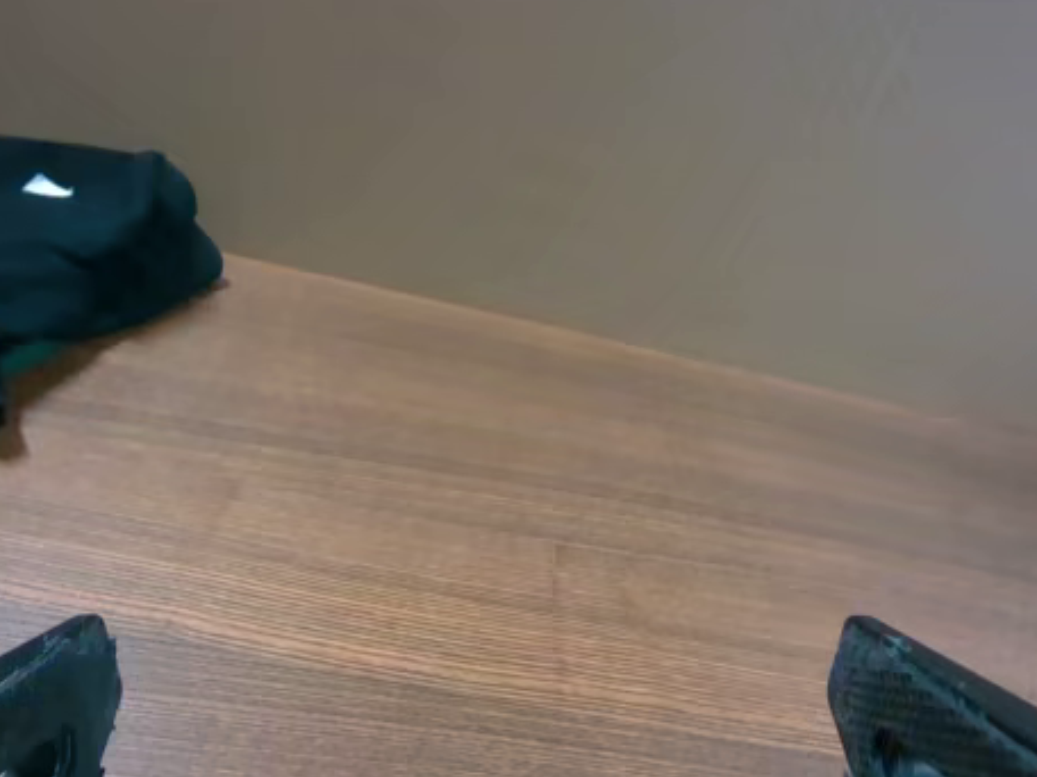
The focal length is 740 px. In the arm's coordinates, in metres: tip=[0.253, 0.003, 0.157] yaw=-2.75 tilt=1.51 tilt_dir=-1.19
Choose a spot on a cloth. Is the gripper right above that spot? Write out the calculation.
Cloth: pixel (17, 244)
Going straight down, the gripper lands: below the image
Gap right in the image ≈ -0.249 m
Gap up in the image ≈ 0.344 m
Image right, in the arm's axes = (cos(yaw), sin(yaw)) = (cos(-2.75), sin(-2.75)) = (-0.924, -0.382)
Image up, in the arm's axes = (-sin(yaw), cos(yaw)) = (0.382, -0.924)
Move = gap right * image right + gap up * image up = -0.249 * (-0.924, -0.382) + 0.344 * (0.382, -0.924) = (0.361, -0.223) m
New position = tip + move = (0.253, 0.003) + (0.361, -0.223) = (0.614, -0.220) m
Length of the move = sqrt(0.361^2 + (-0.223)^2) = 0.424 m
Lined up (within 0.02 m)? 0.424 >= 0.02, so no
